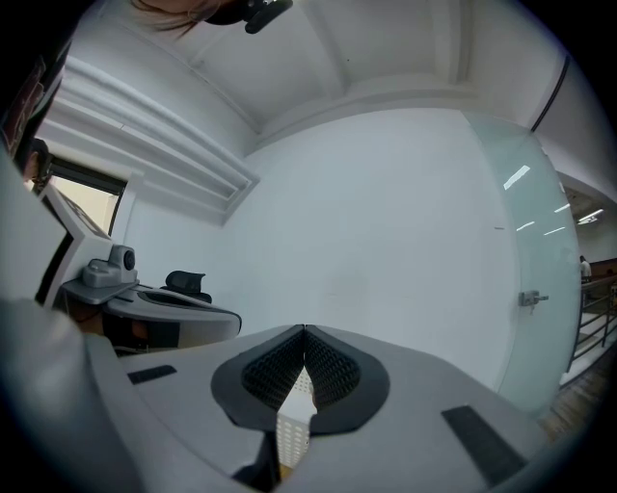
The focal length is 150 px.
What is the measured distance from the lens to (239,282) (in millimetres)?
1250

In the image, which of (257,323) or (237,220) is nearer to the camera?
(257,323)

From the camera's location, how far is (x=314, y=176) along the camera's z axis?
42.53 inches

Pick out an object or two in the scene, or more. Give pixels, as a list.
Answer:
- glass door [540, 280]

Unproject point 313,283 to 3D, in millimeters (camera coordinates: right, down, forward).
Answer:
(47, 216, 947)

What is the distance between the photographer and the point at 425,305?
0.638m

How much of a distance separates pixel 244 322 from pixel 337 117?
230.7cm

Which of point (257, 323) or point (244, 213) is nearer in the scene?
point (257, 323)

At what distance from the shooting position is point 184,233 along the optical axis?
114.7cm

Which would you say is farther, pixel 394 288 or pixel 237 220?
pixel 237 220

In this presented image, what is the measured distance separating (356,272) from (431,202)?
2.074 ft

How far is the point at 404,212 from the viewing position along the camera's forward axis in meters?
0.765

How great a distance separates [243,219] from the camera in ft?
4.488

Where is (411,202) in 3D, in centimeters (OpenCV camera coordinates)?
(63.4, -29.3, 75.1)

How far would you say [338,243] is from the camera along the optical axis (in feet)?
3.009

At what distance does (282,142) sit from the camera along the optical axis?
133.5 cm

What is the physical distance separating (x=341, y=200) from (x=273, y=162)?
0.892 meters

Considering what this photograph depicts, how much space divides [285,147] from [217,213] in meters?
1.021
